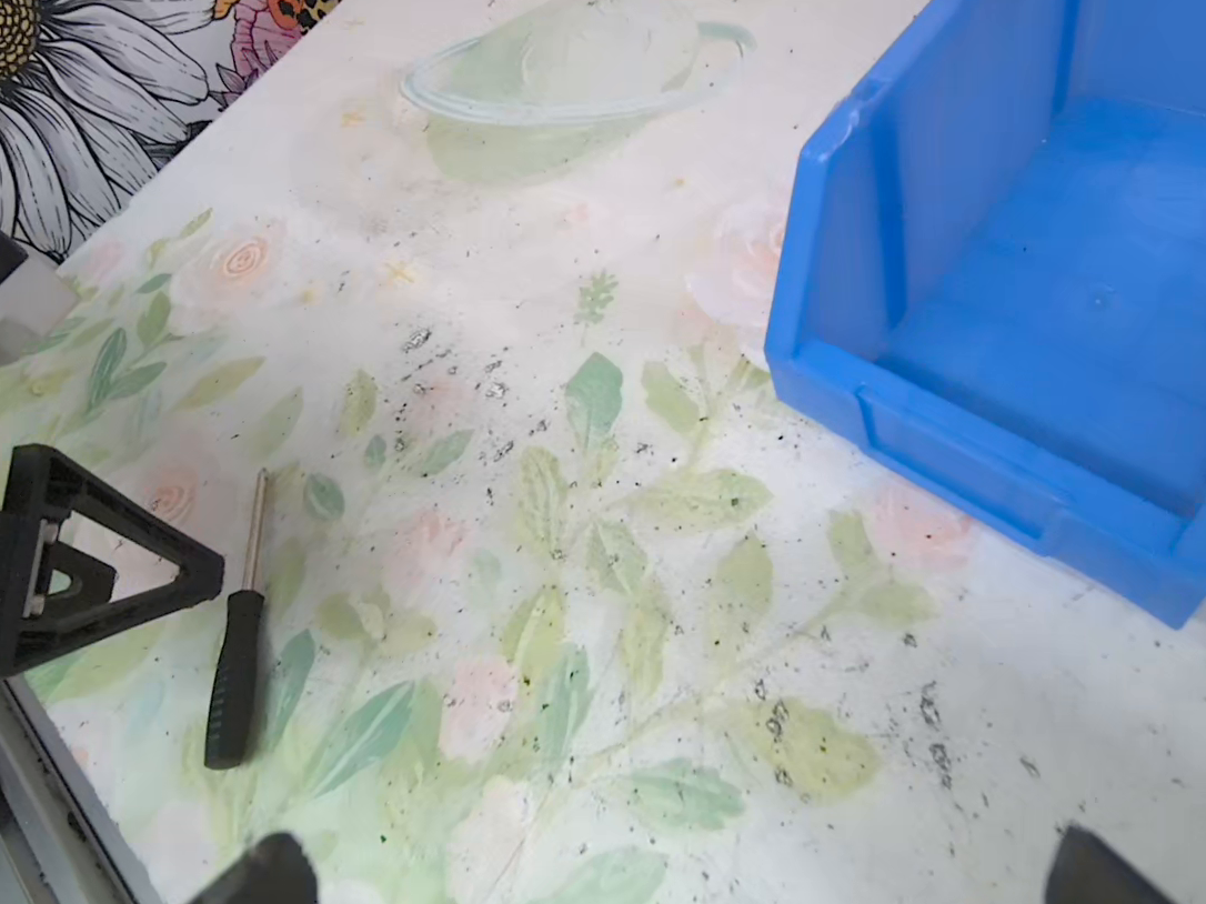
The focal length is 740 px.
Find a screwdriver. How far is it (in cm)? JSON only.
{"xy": [232, 710], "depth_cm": 31.4}
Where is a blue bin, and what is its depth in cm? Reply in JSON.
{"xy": [1135, 178], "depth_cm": 33.0}
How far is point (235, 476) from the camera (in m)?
0.404
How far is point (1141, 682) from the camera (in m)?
0.239
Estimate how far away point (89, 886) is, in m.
0.307
